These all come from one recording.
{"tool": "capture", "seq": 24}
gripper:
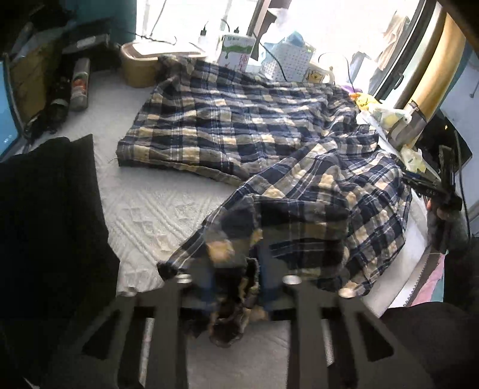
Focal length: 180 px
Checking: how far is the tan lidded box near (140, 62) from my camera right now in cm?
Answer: 19.4 cm
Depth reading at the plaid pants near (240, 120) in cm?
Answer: 22.2 cm
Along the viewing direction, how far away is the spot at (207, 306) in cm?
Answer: 6.3 cm
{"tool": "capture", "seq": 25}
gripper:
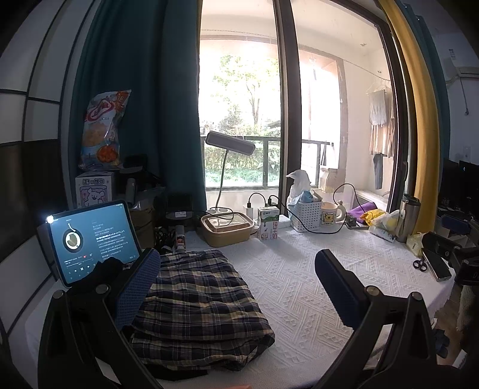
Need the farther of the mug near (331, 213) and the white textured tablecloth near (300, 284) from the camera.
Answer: The mug
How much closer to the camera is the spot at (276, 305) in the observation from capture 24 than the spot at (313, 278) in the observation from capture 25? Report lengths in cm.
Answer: 33.2 cm
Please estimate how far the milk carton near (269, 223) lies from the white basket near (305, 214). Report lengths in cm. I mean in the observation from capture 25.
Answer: 14.8 cm
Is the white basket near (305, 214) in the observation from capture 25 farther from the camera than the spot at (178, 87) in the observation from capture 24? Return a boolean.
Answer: True
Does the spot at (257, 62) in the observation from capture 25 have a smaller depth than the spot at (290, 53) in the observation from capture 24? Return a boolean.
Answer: False
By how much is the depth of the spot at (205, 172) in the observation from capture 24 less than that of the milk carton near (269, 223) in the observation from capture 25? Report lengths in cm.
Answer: 41.1 cm
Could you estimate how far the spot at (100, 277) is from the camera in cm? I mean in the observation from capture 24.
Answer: 9.5 cm
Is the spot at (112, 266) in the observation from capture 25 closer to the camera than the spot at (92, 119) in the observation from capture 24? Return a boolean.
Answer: False
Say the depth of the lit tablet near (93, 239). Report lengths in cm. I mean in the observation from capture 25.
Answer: 33.4 cm
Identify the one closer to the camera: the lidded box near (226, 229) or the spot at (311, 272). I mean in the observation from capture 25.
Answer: The spot at (311, 272)
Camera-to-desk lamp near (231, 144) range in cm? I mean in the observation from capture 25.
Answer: 53.8 cm
